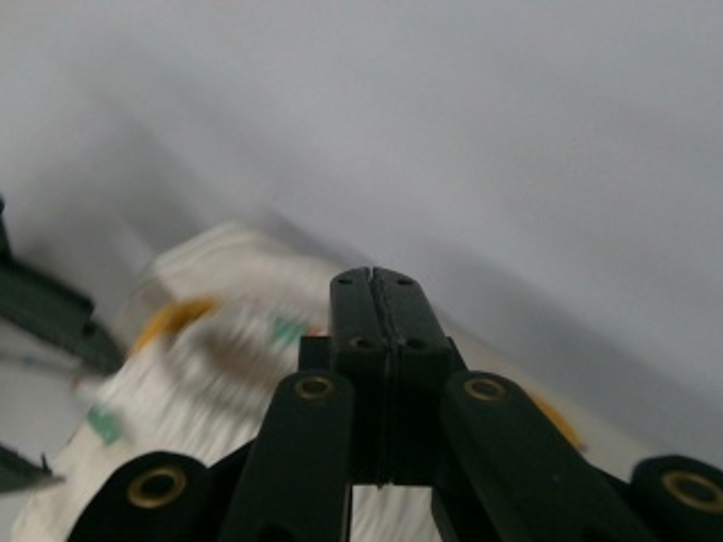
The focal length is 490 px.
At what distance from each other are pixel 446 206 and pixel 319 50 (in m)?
0.089

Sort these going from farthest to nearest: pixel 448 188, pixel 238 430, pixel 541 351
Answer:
pixel 448 188
pixel 541 351
pixel 238 430

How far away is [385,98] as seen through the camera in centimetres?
17.5

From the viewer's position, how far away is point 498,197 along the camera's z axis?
5.90 inches

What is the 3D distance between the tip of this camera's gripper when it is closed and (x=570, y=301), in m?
0.059

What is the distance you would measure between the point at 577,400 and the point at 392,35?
140mm

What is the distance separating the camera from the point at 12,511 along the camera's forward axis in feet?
0.557

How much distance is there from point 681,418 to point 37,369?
213 millimetres

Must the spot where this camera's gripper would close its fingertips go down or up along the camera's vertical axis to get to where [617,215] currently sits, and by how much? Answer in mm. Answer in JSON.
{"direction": "up", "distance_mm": 21}

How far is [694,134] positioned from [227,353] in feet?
0.448

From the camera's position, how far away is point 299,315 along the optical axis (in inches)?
5.07

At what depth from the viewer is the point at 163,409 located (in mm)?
111

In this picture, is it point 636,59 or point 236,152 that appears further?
point 236,152

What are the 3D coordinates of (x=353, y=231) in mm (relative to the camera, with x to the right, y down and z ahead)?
(-3, -13, 162)

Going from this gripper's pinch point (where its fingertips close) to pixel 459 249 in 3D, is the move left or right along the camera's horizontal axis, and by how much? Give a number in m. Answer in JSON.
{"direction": "right", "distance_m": 0.029}

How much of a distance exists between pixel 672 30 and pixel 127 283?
0.650 feet

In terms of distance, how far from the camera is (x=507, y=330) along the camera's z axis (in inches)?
5.37

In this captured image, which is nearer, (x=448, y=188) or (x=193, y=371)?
(x=193, y=371)

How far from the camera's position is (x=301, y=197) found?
0.566 feet

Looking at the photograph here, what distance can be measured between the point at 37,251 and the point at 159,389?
0.140 meters

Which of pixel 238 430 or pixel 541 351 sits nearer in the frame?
pixel 238 430

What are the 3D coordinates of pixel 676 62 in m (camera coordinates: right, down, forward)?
(0.089, -0.060, 0.147)

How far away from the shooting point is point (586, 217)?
0.459 ft

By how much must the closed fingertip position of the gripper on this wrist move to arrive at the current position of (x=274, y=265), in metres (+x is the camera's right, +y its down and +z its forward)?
(-0.024, -0.008, 0.024)

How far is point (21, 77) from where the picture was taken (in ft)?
0.854

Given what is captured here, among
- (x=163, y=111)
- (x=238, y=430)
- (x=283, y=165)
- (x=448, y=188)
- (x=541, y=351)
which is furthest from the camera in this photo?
(x=163, y=111)

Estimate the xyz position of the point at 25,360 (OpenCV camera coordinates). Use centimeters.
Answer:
(-13.7, 3.6, 18.9)
